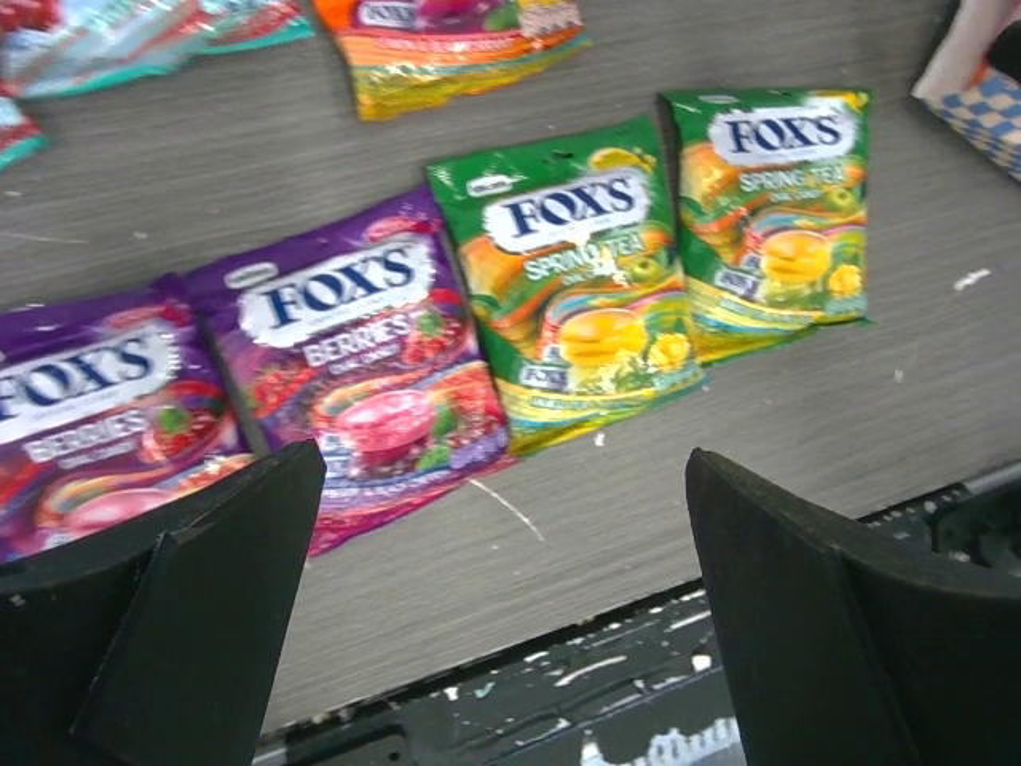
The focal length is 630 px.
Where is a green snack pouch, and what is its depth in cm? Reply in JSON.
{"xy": [562, 222], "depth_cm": 34.0}
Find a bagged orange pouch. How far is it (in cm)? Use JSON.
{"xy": [417, 55], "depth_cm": 30.8}
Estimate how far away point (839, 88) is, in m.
0.402
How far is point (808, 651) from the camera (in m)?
0.089
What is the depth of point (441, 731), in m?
0.392
